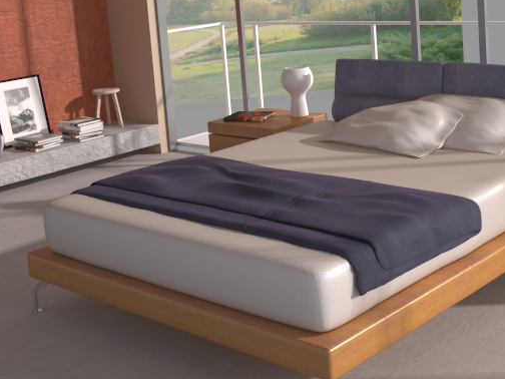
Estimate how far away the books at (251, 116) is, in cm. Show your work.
Edges: (226, 116), (273, 116)
Real span: about 33.0 cm
Apparent span = 273 - 226 = 47 px
Focal length: about 890 px
Distance = focal length * real span / apparent span = 890 * 33.0 / 47 = 624.9 cm
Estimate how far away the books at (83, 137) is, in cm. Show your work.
Edges: (62, 138), (104, 136)
Real span: about 35.2 cm
Apparent span = sqrt((104 - 62)^2 + (138 - 136)^2) = 42 px
Distance = focal length * real span / apparent span = 890 * 35.2 / 42 = 745.9 cm
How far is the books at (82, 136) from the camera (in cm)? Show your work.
Edges: (63, 137), (103, 134)
Real span: about 34.7 cm
Apparent span = sqrt((103 - 63)^2 + (137 - 134)^2) = 40 px
Distance = focal length * real span / apparent span = 890 * 34.7 / 40 = 772.1 cm
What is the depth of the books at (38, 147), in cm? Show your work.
Edges: (14, 148), (60, 145)
Real span: about 37.2 cm
Apparent span = sqrt((60 - 14)^2 + (148 - 145)^2) = 46 px
Distance = focal length * real span / apparent span = 890 * 37.2 / 46 = 719.7 cm
